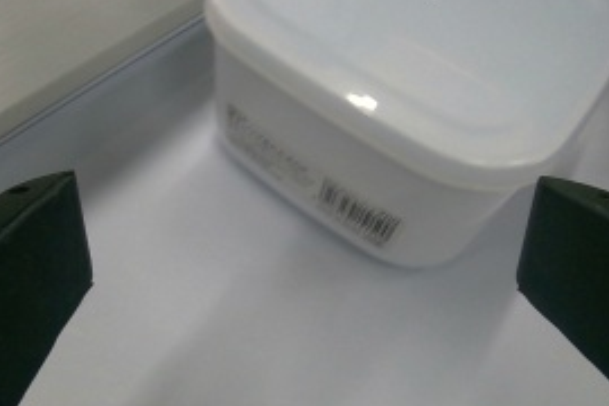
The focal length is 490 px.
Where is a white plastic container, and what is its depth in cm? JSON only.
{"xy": [420, 138], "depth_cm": 12.0}
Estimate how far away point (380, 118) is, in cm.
12.3
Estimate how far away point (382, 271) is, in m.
0.169
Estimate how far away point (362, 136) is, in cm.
12.8
